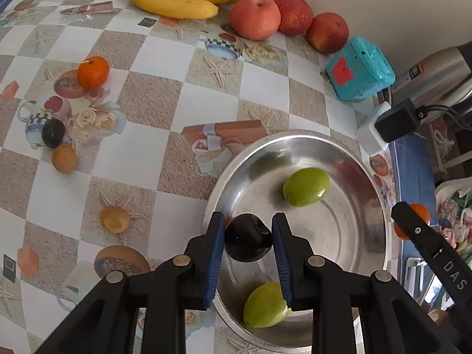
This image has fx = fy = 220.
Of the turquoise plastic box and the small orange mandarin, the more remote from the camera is the turquoise plastic box.
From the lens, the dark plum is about 0.11 m away.
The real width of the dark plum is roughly 0.03 m.
